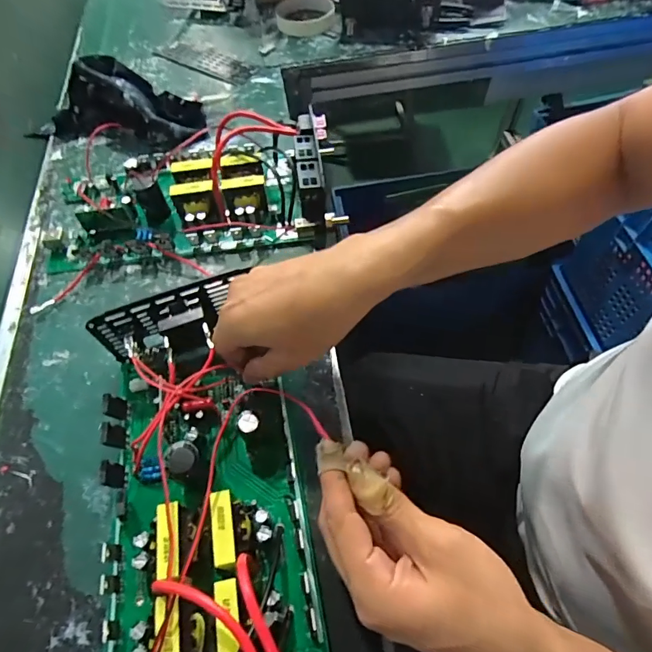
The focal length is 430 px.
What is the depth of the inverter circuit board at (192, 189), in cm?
42.2
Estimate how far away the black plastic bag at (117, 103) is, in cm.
49.1
